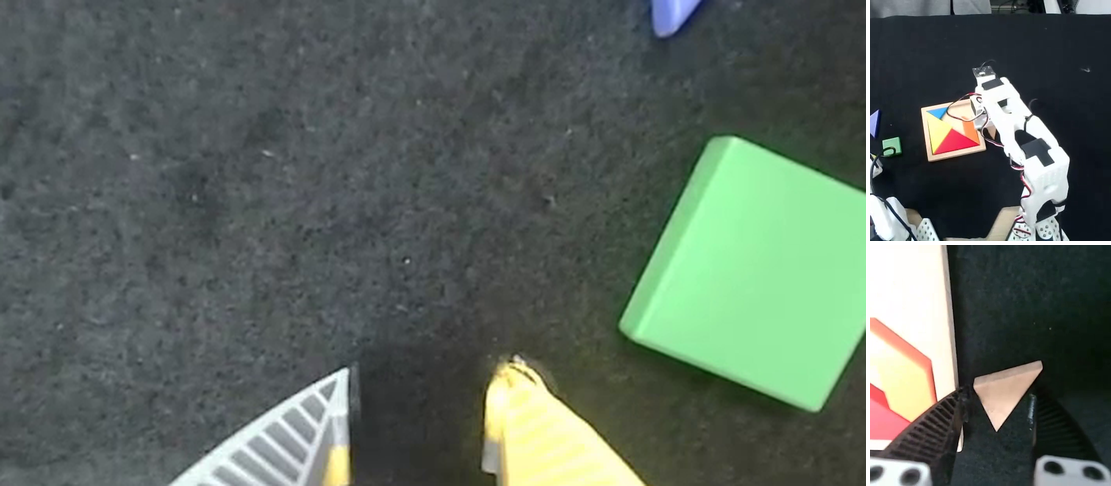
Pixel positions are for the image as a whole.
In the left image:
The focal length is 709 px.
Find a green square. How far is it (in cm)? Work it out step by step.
Position in the image: (767, 269)
Edge pixels: (725, 376), (816, 170)
Size in pixels = √((816 - 725)² + (376 - 170)²) = 225 px
Physical size ≈ 3.9 cm
Depth = focal length · physical size / size in pixels = 709 · 3.9 / 225 = 12.3 cm
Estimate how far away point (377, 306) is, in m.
0.140
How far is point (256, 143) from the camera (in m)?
0.134
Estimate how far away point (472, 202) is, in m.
0.134
